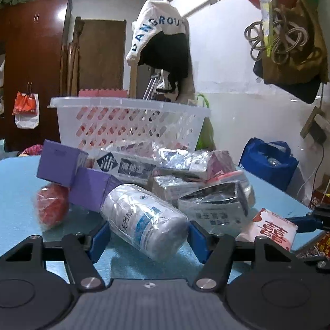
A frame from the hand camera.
**Question:** Can the hand, opened 8 centimeters, get around the white plastic-wrapped bottle at (145,219)? Return JSON.
**Answer:** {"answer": true}

**Question:** I'd like to know which is nearer the camera: the blue bag at (268,164) or the white lattice basket at (132,120). Return JSON.
**Answer:** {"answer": "white lattice basket"}

**Question:** Judging from the image, how far is the white plastic-wrapped bottle at (145,219) from the white lattice basket at (132,120) (centimeters)? A rough figure will do. Return JSON.
**Answer:** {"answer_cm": 20}

**Question:** How far does the camera sit from the white plastic-wrapped bottle at (145,219) (centimeters)? A rough figure will do. Return JSON.
**Answer:** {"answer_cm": 14}

